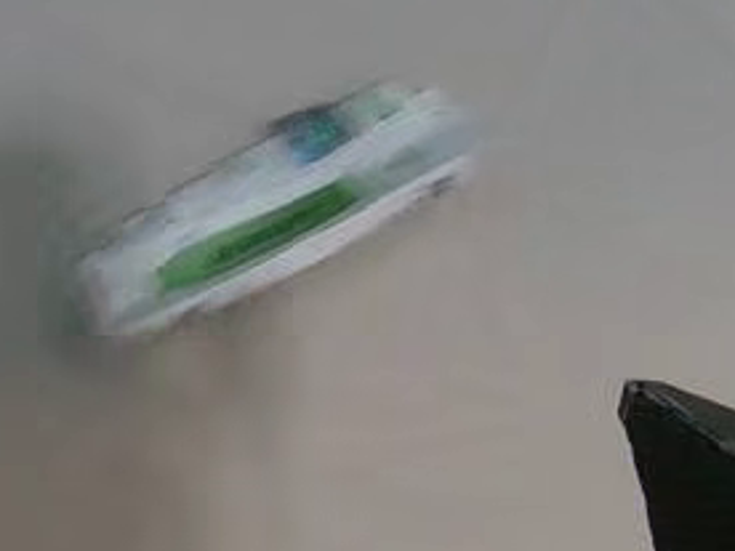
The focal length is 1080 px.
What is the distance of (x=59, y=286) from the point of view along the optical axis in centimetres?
31.6

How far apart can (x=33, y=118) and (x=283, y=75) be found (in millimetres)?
82

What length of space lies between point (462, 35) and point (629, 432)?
25.9 cm

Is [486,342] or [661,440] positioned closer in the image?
[661,440]

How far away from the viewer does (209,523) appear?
283 mm

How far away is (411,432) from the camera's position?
29.1 centimetres

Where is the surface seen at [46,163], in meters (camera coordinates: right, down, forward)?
(-0.101, -0.036, 0.332)

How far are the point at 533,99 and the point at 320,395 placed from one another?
0.119 meters

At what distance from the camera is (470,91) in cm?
34.6

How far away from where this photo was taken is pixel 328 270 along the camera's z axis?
12.38 inches

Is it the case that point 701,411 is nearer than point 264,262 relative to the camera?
Yes

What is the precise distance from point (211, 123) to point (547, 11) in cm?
11.7

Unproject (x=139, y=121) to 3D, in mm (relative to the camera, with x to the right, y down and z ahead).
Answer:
(-73, -49, 338)

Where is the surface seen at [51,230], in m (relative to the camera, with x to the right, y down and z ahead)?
(-0.097, -0.014, 0.322)

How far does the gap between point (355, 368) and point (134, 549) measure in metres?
0.077

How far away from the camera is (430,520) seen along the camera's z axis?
0.915 feet

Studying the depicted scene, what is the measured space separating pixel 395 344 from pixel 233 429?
51 mm

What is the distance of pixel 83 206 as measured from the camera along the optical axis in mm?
325

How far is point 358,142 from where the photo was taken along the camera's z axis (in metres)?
0.327

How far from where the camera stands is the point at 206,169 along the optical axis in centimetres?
32.7
